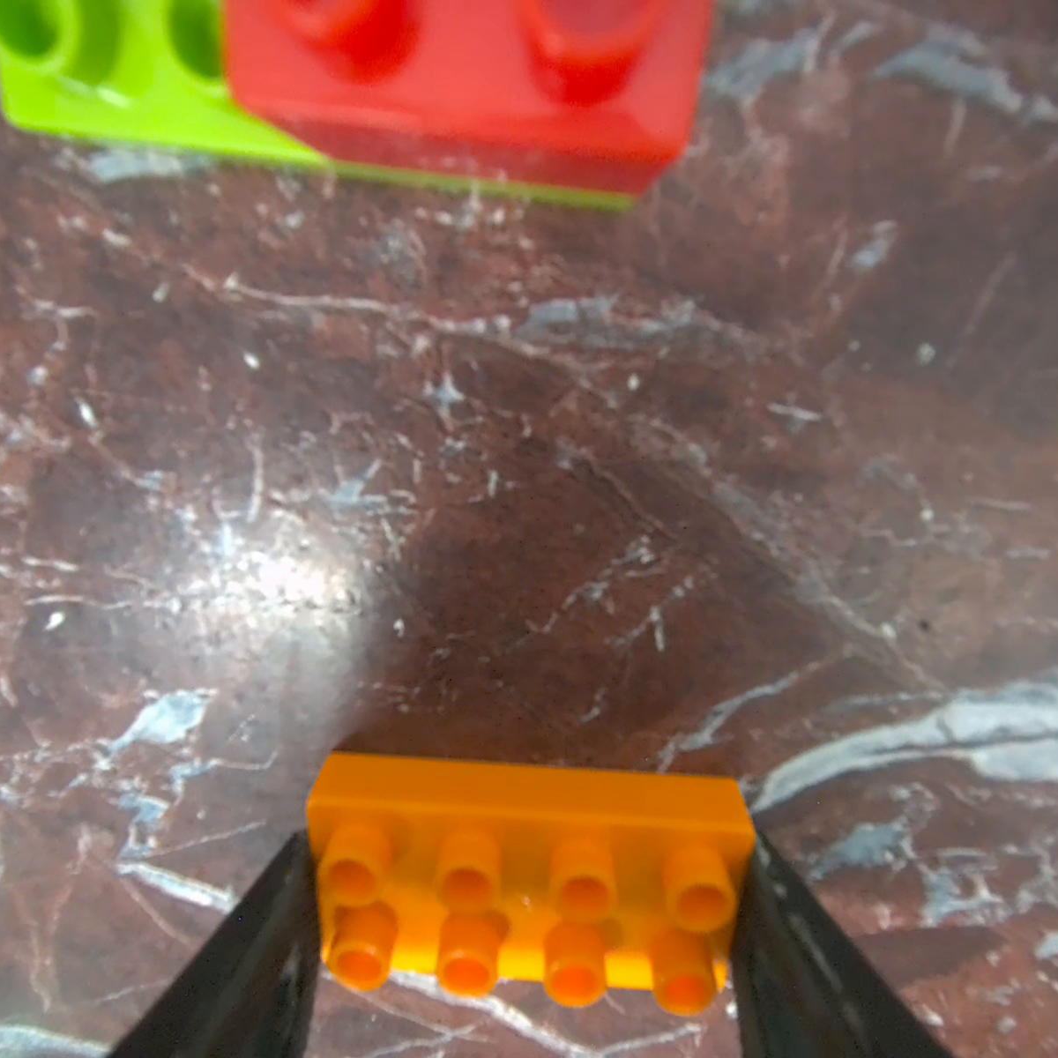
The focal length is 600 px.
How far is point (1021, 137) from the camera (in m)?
0.06
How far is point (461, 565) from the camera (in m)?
0.08
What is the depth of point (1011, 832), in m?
0.09
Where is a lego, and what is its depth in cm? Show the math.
Position in the image: (490, 872)
Edges: (316, 868), (738, 900)
Size in pixels = √((738 − 316)² + (900 − 868)²) = 423 px
Actual size ≈ 5.8 cm
Depth = focal length × actual size ÷ size in pixels = 600 × 5.8 ÷ 423 = 8.2 cm
